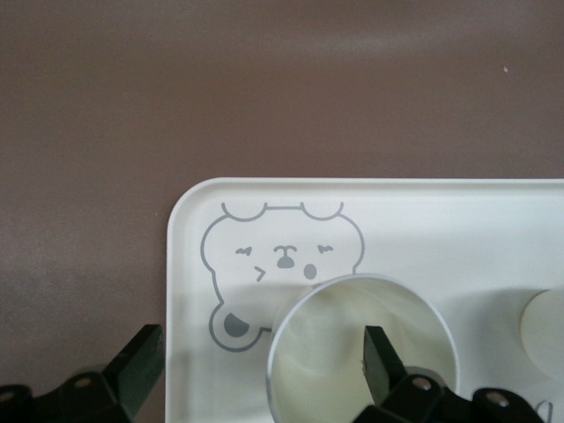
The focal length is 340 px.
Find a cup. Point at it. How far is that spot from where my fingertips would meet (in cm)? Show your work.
Where the fingertips would meet: at (263, 344), depth ~ 16.4 cm
Cup: at (543, 313), depth ~ 21.2 cm
Forward = object depth - fingertip depth = 21.2 - 16.4 = 4.8 cm
Right of the fingertips ~ 17.2 cm
Down from the fingertips ~ -0.1 cm
Distance = sqrt(forward**2 + right**2 + down**2) = sqrt(4.8**2 + 17.2**2 + (-0.1)**2) = 17.9 cm
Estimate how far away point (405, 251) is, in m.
0.224
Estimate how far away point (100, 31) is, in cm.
22.1
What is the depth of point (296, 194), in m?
0.220
